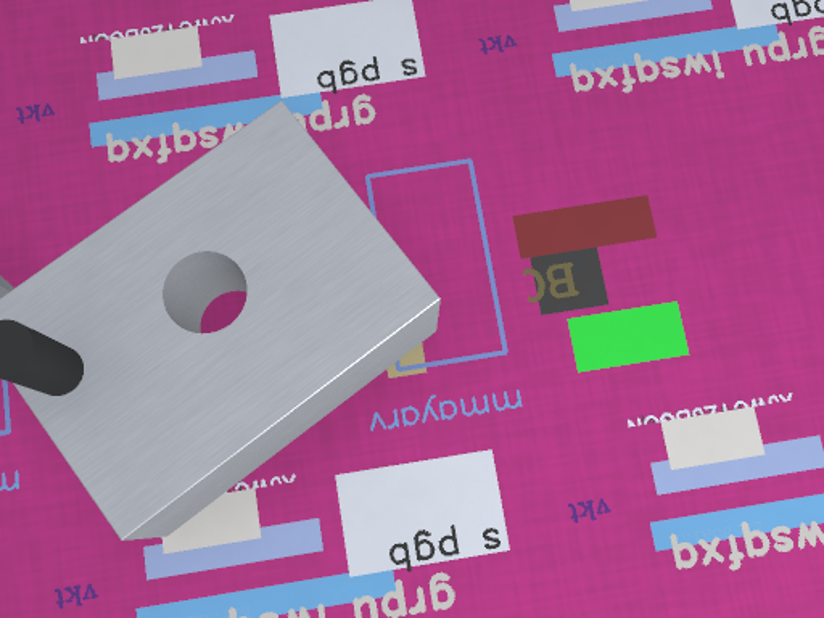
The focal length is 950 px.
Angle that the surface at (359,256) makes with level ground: 0°
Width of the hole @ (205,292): 1.5 inches
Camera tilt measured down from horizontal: 78°
